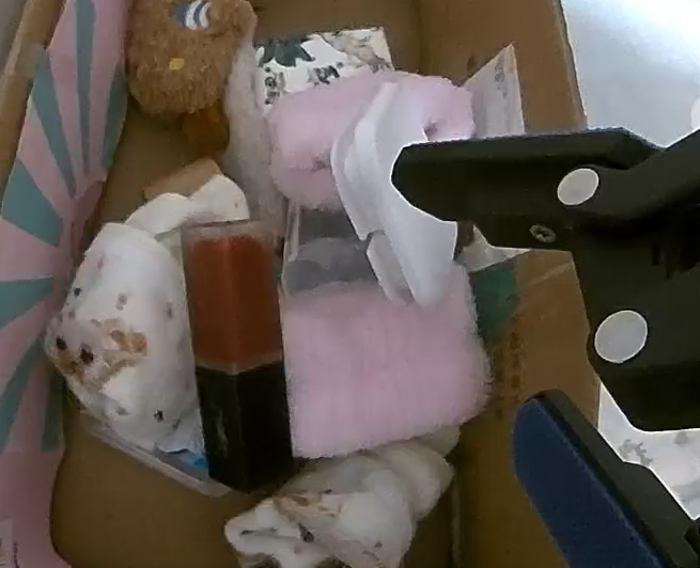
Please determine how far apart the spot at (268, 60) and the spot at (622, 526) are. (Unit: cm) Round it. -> The 3D distance between the spot at (268, 60) and the spot at (622, 526) comes to 24cm.
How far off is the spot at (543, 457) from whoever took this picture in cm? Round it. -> Measured from the camera, the spot at (543, 457) is 11cm away.
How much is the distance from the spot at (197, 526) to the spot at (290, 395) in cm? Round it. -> Going straight from the spot at (197, 526) to the spot at (290, 395) covers 9cm.
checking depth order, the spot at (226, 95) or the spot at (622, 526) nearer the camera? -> In the depth comparison of the spot at (226, 95) and the spot at (622, 526), the closer one is the spot at (622, 526).
